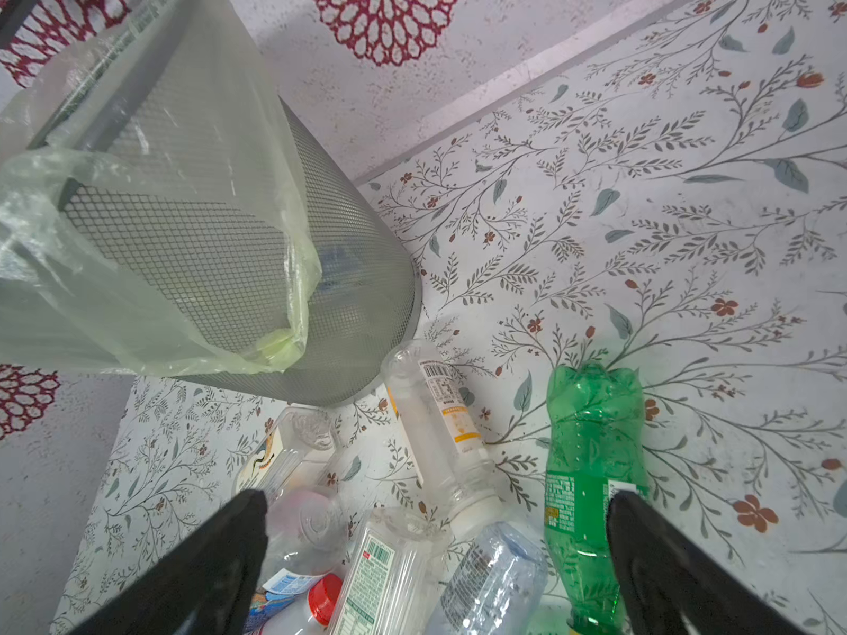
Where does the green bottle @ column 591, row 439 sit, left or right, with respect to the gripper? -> right
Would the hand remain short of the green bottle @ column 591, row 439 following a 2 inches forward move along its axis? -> yes
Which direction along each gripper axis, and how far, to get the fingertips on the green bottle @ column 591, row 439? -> right: 3.8 inches, down: 3.1 inches, forward: 3.9 inches
